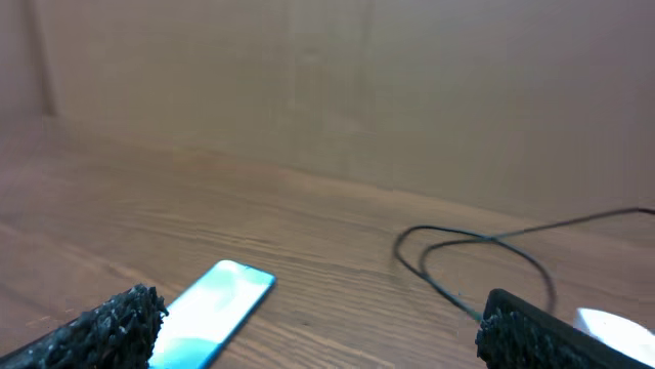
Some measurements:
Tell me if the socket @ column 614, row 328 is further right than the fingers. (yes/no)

yes

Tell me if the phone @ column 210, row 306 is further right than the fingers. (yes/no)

no

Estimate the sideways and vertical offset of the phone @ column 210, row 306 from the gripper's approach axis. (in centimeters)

11.4 cm to the left; 17.6 cm down

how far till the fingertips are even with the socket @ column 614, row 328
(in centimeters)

16.3 cm

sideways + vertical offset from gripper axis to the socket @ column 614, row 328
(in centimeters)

28.0 cm to the right; 19.0 cm down

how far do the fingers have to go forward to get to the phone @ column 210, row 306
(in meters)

0.174 m

